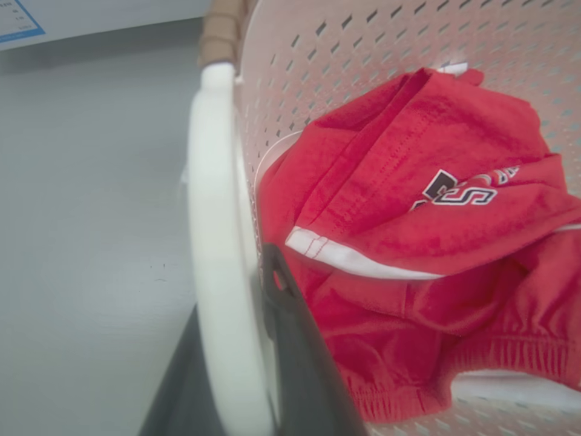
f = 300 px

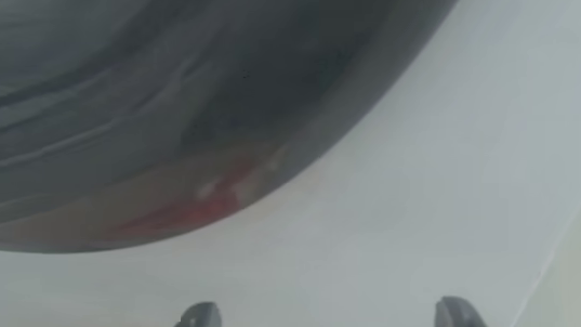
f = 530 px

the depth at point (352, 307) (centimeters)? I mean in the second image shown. approx. 31.2 cm
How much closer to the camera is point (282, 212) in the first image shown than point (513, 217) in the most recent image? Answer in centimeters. 7.1 cm
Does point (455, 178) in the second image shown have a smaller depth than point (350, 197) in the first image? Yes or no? no
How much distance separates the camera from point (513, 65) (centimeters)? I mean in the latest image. approx. 19.6 cm
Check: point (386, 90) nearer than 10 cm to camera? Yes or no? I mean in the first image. no
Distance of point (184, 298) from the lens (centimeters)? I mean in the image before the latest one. approx. 21.4 cm
